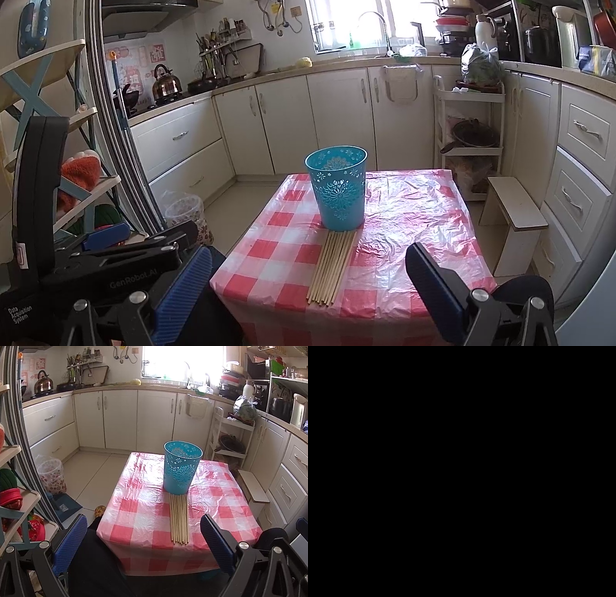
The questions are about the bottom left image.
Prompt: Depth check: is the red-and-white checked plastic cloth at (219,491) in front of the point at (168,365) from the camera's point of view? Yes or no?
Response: yes

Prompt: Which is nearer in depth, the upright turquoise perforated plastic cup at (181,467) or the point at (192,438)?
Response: the upright turquoise perforated plastic cup at (181,467)

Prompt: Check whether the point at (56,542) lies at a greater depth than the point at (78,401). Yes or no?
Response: no

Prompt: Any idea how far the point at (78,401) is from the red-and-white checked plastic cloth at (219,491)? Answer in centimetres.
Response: about 156.5 centimeters

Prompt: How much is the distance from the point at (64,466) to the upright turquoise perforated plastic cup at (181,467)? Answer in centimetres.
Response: about 140.0 centimeters

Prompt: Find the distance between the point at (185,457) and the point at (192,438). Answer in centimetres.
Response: about 94.9 centimeters

